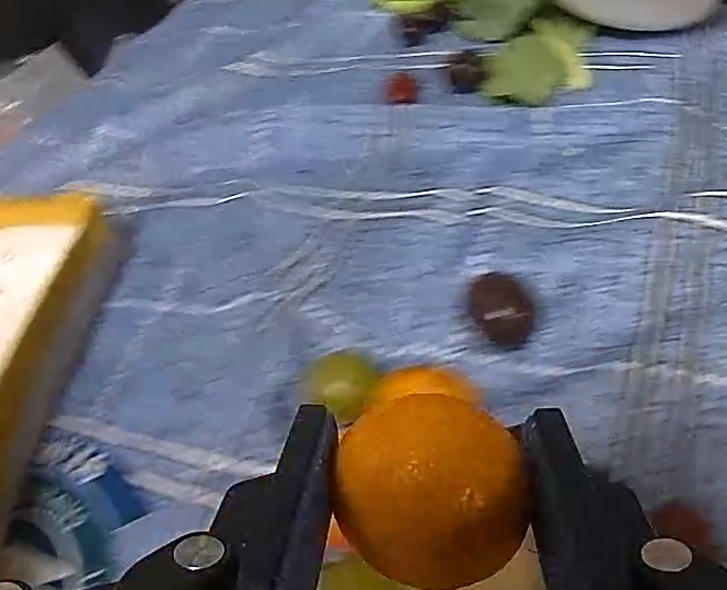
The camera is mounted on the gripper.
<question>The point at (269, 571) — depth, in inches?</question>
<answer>3.2 in</answer>
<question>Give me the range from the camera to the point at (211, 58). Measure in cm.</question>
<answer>49.8 cm</answer>
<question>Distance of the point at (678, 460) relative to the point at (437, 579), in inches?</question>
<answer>4.5 in</answer>
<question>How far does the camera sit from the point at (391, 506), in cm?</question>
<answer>10.4 cm</answer>
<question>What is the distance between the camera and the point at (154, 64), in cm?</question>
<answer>52.5 cm</answer>
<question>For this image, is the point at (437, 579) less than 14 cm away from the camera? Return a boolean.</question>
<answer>True</answer>
